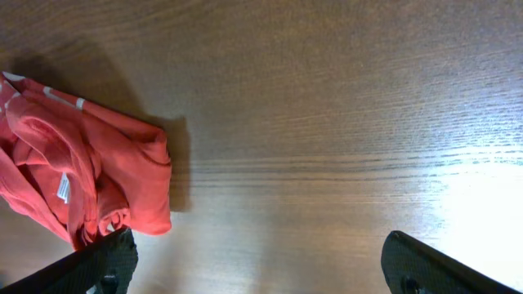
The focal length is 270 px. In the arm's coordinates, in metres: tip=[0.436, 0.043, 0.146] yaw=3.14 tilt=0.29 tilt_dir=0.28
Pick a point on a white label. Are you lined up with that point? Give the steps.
White label: at (64, 190)
Going straight down, the gripper lands at: (311, 102)
Offset right in the picture ≈ -0.258 m
Offset up in the picture ≈ -0.111 m
Picture right, in the arm's axes = (cos(yaw), sin(yaw)) = (cos(3.14), sin(3.14)) = (-1.000, 0.002)
Picture up, in the arm's axes = (-sin(yaw), cos(yaw)) = (-0.002, -1.000)
Move = offset right * picture right + offset up * picture up = -0.258 * (-1.000, 0.002) + (-0.111) * (-0.002, -1.000) = (0.258, 0.110) m
New position = tip + move = (0.436, 0.043) + (0.258, 0.110) = (0.694, 0.153) m
Distance to move = sqrt(0.258^2 + 0.110^2) = 0.280 m
Lined up (within 0.02 m)? 0.280 >= 0.02, so no
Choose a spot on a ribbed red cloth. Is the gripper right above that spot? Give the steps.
Ribbed red cloth: at (86, 160)
Going straight down, the gripper lands at: (311, 102)
Offset right in the picture ≈ -0.211 m
Offset up in the picture ≈ -0.065 m
Picture right, in the arm's axes = (cos(yaw), sin(yaw)) = (cos(3.14), sin(3.14)) = (-1.000, 0.002)
Picture up, in the arm's axes = (-sin(yaw), cos(yaw)) = (-0.002, -1.000)
Move = offset right * picture right + offset up * picture up = -0.211 * (-1.000, 0.002) + (-0.065) * (-0.002, -1.000) = (0.211, 0.065) m
New position = tip + move = (0.436, 0.043) + (0.211, 0.065) = (0.647, 0.108) m
Distance to move = sqrt(0.211^2 + 0.065^2) = 0.221 m
Lined up (within 0.02 m)? 0.221 >= 0.02, so no
